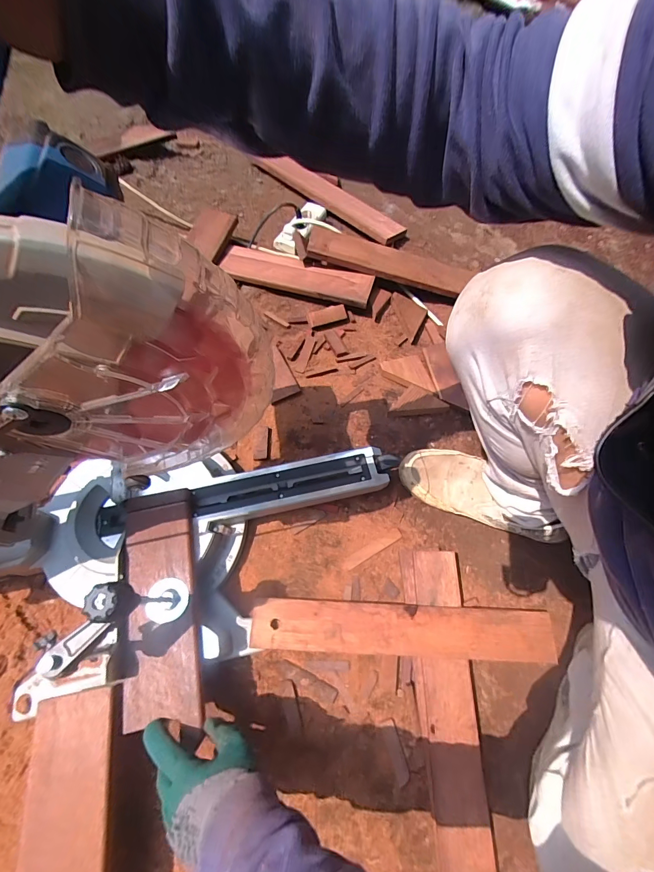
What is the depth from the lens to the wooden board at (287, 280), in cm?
82.3
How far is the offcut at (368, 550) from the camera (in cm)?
60.7
